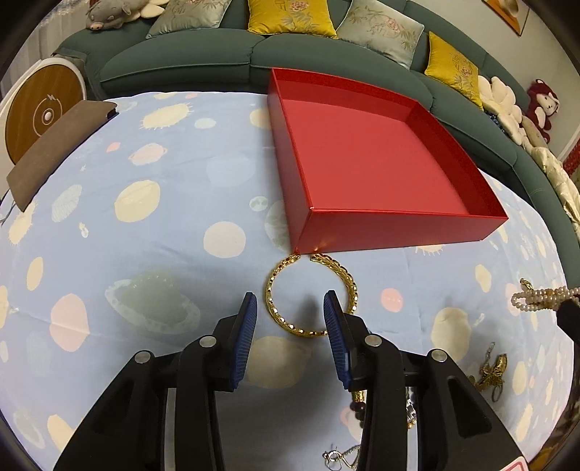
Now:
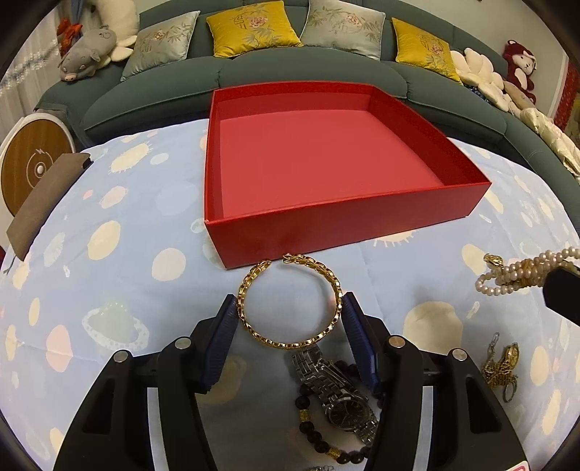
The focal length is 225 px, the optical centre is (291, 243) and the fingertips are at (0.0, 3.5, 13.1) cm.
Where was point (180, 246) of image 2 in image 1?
[237, 222]
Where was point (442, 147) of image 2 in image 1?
[471, 175]
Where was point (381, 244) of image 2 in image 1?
[420, 251]
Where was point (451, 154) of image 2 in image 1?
[478, 184]
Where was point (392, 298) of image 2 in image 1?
[426, 299]
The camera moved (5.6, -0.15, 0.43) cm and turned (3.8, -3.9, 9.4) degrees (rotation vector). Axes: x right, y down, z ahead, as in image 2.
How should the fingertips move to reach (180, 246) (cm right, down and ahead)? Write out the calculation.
Match in image 1: (237, 222)
Lens distortion: too large to triangulate
Depth by eye ~ 15.6 cm
Right of the camera ~ -8.4 cm
Down from the camera ~ 0.3 cm
From the fingertips = (right, down, depth) - fingertips = (-8.4, 0.3, 15.6) - (0.0, 3.5, 13.1) = (-8.4, -3.2, 2.5) cm
If I closed now, would that point be between the fingertips? no
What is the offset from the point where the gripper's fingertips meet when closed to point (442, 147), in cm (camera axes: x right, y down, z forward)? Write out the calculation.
Match in image 1: (471, 175)
Lens distortion: too large to triangulate
Depth by eye ~ 18.9 cm
Right of the camera ~ 16.6 cm
Down from the camera ~ -10.6 cm
From the fingertips = (right, down, depth) - fingertips = (16.6, -10.6, 18.9) - (0.0, 3.5, 13.1) = (16.6, -14.1, 5.8) cm
If I closed now, would that point be between the fingertips? no
